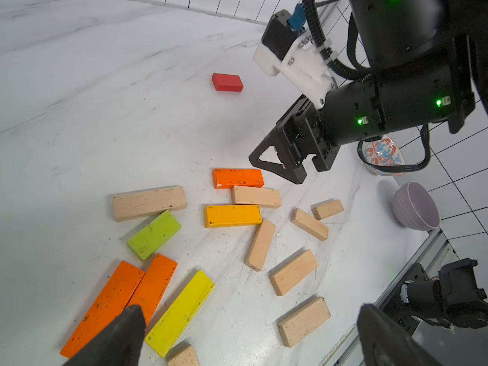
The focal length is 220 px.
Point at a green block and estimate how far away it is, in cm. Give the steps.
Location: (154, 235)
Edges: (146, 226), (162, 244)
Size in the image = sqrt((162 - 146)^2 + (244 - 226)^2) = 24 px
Real size ≈ 3.0 cm
Distance from the camera = focal length * real size / size in the image = 220 * 3.0 / 24 = 27.5 cm
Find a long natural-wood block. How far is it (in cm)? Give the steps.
Location: (143, 203)
Edges: (147, 190), (151, 215)
Size in the image = sqrt((151 - 147)^2 + (215 - 190)^2) = 25 px
Real size ≈ 3.2 cm
Distance from the camera = focal length * real size / size in the image = 220 * 3.2 / 25 = 28.2 cm
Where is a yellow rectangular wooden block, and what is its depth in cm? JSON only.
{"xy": [240, 214], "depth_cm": 34.6}
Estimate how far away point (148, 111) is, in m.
0.358
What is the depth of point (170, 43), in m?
0.439
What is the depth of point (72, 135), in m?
0.292
